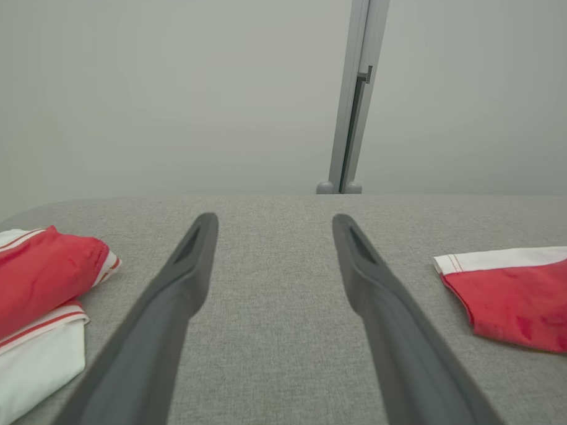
What distance is the surface at [103, 28] from the camera at? No need to be exact.

53 cm

depth of the surface at [74, 49]
No need to be exact.

55 cm

Please tell me the depth of the surface at [202, 44] as seen from the camera. No need to be exact.

55 cm

camera to the surface at [490, 173] distance pls
No need to be exact.

73 cm

The surface at [164, 388]: less than 3 cm from camera? (yes/no)

no

Which one is more in the foreground, the surface at [520, 198] or the surface at [355, 289]?

the surface at [355, 289]

